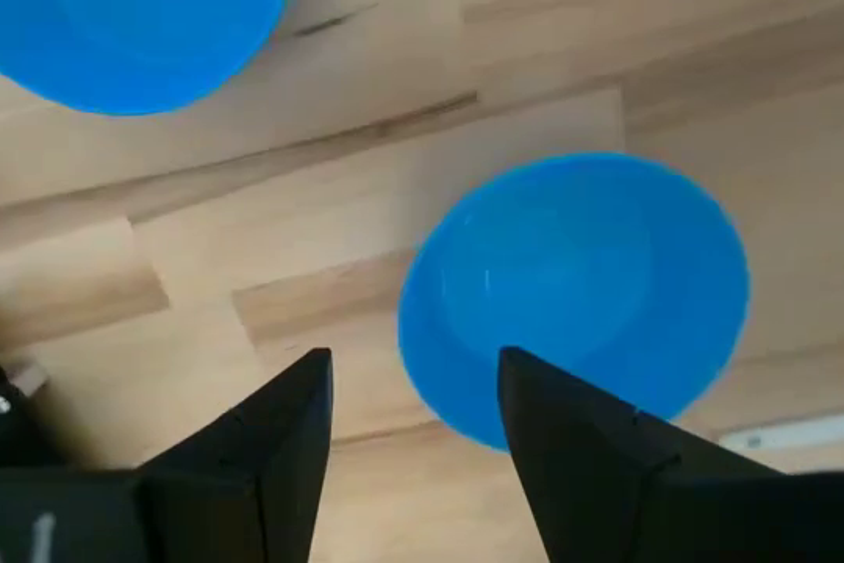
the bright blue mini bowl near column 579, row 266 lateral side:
right
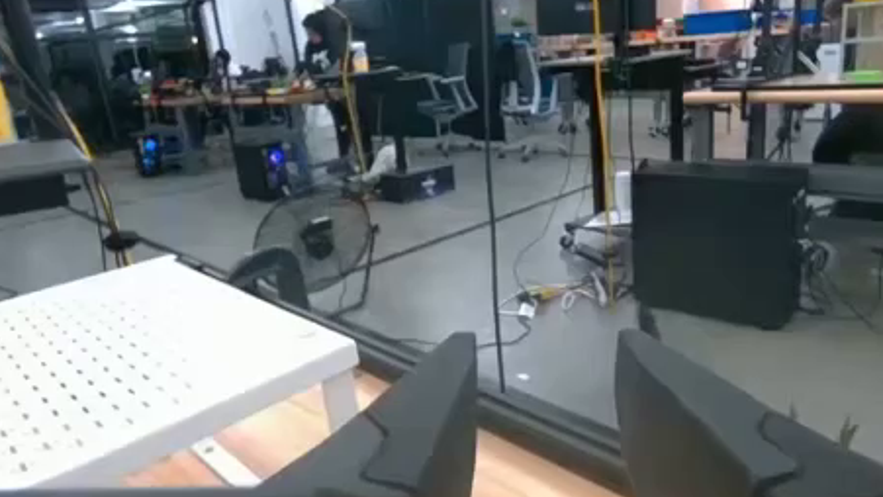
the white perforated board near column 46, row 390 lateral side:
left
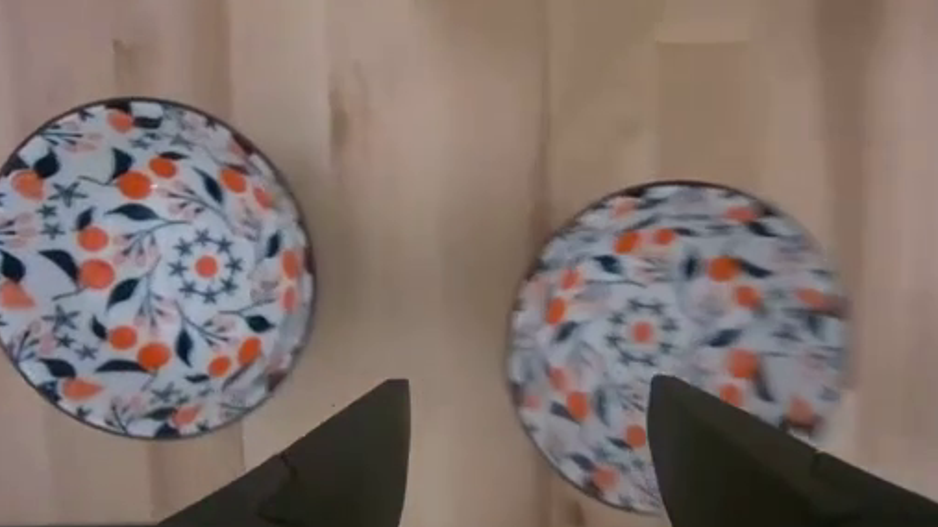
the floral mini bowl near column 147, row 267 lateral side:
left
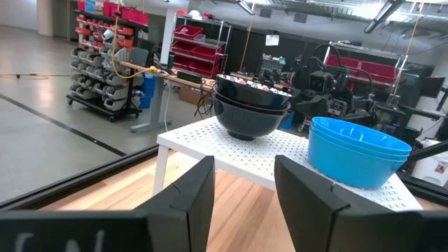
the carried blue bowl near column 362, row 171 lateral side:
right
